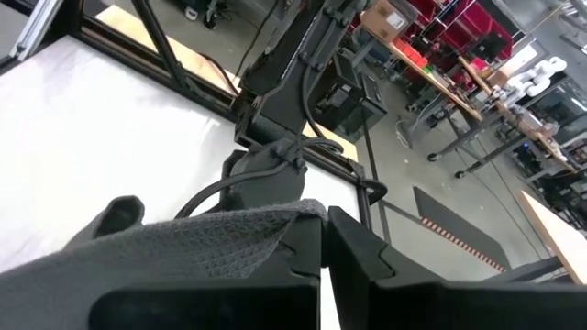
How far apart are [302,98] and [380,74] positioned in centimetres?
476.1

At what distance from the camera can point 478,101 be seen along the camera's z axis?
3562mm

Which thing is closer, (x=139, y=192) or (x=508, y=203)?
(x=139, y=192)

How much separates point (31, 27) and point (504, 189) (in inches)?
233.71

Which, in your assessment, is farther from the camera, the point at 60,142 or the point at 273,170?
the point at 60,142

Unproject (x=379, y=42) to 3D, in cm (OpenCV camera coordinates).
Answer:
(81.9, -120.0, 286.6)

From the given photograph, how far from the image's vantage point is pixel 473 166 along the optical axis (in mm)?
3983

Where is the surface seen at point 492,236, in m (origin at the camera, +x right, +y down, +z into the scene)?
(2.294, 0.823, 3.420)

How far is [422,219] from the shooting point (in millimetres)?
2728

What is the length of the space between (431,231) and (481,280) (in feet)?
2.069

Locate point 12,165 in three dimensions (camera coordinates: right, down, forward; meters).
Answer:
(-0.362, -0.001, 0.377)

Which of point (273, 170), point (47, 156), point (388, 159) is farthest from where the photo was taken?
point (388, 159)

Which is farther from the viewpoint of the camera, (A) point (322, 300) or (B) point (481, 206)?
(B) point (481, 206)

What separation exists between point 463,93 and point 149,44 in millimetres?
3730

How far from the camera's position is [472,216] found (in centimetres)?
343.8

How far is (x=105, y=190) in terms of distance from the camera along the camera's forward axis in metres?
0.427

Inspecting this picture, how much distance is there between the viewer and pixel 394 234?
232.7 cm

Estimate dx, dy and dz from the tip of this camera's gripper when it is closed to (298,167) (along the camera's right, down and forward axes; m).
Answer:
(-0.007, -0.018, 0.173)

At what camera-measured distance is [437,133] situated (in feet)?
15.126

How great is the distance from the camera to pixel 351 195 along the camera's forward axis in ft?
2.545

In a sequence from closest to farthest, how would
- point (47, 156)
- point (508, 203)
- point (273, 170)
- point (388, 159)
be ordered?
1. point (273, 170)
2. point (47, 156)
3. point (388, 159)
4. point (508, 203)

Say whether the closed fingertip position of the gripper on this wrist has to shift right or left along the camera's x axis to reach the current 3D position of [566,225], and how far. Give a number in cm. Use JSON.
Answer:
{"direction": "right", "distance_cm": 182.9}

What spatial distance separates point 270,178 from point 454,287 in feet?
0.797

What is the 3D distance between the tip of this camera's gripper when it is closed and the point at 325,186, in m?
0.627

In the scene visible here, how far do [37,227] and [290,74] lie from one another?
14.03 inches

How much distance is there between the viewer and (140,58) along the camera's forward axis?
0.608 meters

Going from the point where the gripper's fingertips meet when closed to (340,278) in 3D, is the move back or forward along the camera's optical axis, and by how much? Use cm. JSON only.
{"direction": "back", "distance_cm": 2.8}
